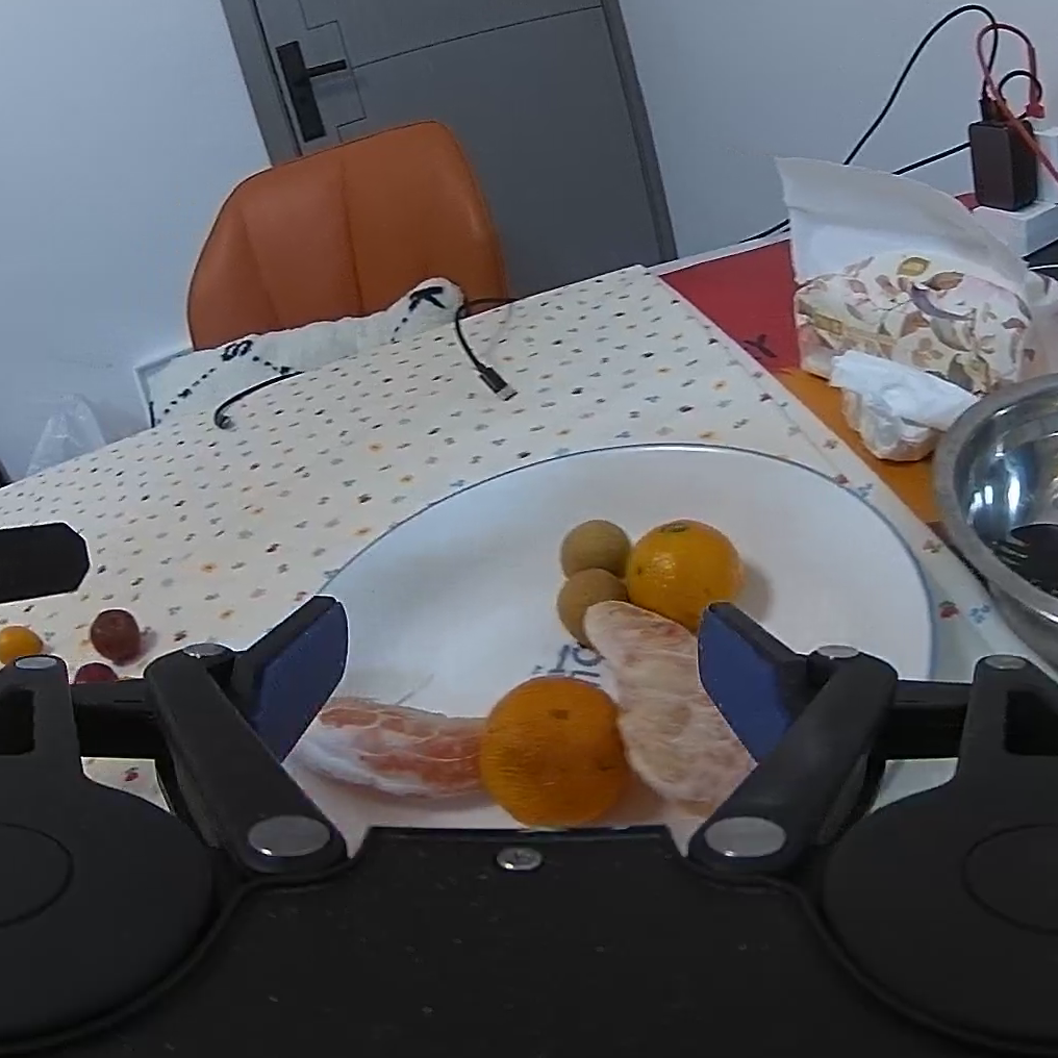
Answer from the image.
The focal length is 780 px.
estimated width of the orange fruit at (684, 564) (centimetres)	4
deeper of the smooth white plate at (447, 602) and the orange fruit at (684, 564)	smooth white plate
